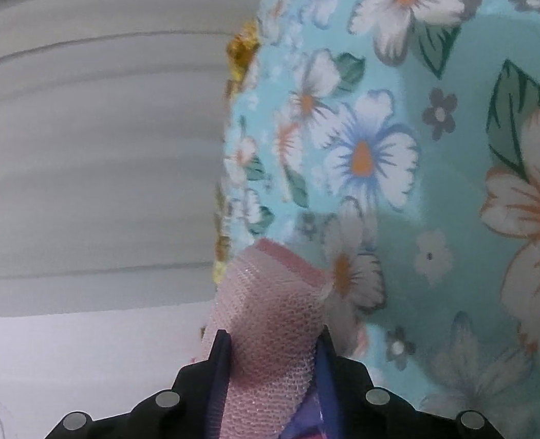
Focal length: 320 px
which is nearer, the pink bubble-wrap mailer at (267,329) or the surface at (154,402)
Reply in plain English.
The surface at (154,402) is closest.
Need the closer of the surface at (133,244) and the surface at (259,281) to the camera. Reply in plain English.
The surface at (259,281) is closest.
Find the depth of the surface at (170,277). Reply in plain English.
Roughly 1.267 m from the viewpoint.
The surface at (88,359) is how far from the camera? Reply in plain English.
Estimated at 1.094 m.
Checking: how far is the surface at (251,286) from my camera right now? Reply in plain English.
0.122 m, roughly.
